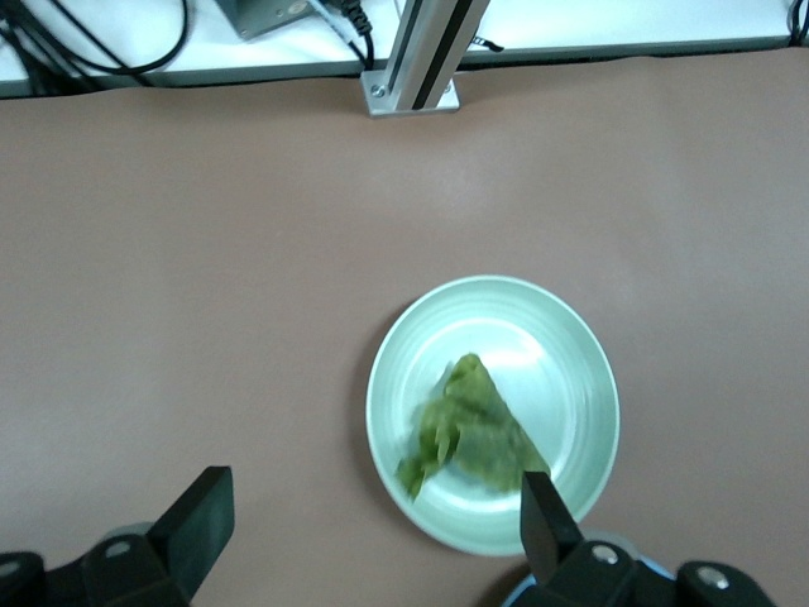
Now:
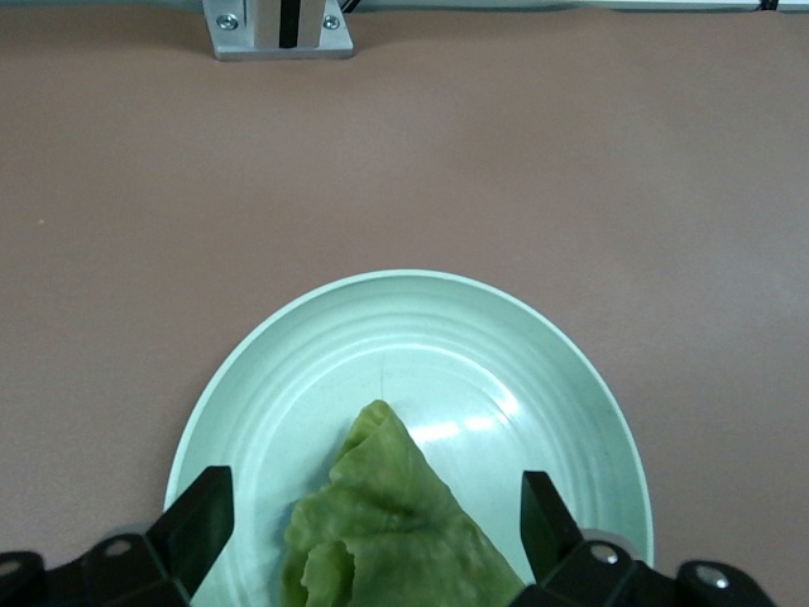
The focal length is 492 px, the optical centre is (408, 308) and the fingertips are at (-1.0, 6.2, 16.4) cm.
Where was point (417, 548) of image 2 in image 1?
[489, 431]
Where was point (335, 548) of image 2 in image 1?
[449, 427]
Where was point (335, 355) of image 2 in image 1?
[445, 323]
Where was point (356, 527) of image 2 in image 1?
[455, 418]
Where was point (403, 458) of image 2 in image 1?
[486, 386]
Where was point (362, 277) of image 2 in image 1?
[462, 281]
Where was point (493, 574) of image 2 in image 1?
[525, 449]
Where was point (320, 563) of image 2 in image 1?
[443, 433]
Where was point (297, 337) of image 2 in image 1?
[426, 313]
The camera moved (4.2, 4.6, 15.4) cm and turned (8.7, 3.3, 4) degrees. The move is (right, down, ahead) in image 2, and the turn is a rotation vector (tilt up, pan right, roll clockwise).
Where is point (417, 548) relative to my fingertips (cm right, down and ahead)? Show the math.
Match in image 1: (489, 431)
Lens distortion: small
Without the rotation = (489, 431) rotated by (-8.7, -3.3, -4) degrees = (475, 507)
Disparity in x = 475 - 417 = 58 px
Pixels from centre = 475 - 408 = 67 px
Depth = (focal length * move right - pixels from centre * move ahead) / disparity = (492 * 4.2 - 67 * 15.4) / 58 = (2066.4 - 1031.8) / 58 = 1034.6 / 58 = 17.8 cm
Right of the camera = (x - centre x) * depth / focal length = (417 - 408) * 17.8 / 492 = 0.3 cm
Down from the camera = (y - centre y) * depth / focal length = (548 - 308) * 17.8 / 492 = 8.7 cm
Offset = (right, down, depth) - fingertips = (0.3, 8.7, 17.8) - (-1.0, 6.2, 16.4) = (1.3, 2.5, 1.4) cm
Would closing now pinch that exact spot? no
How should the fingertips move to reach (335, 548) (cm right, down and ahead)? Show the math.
Match in image 1: (449, 427)
Lens distortion: small
Without the rotation = (449, 427) rotated by (-8.7, -3.3, -4) degrees = (433, 507)
Disparity in x = 433 - 335 = 98 px
Pixels from centre = 433 - 408 = 25 px
Depth = (focal length * move right - pixels from centre * move ahead) / disparity = (492 * 4.2 - 25 * 15.4) / 98 = (2066.4 - 385) / 98 = 1681.4 / 98 = 17.2 cm
Right of the camera = (x - centre x) * depth / focal length = (335 - 408) * 17.2 / 492 = -2.6 cm
Down from the camera = (y - centre y) * depth / focal length = (548 - 308) * 17.2 / 492 = 8.4 cm
Offset = (right, down, depth) - fingertips = (-2.6, 8.4, 17.2) - (-1.0, 6.2, 16.4) = (-1.6, 2.2, 0.8) cm
Would closing now pinch that exact spot? no
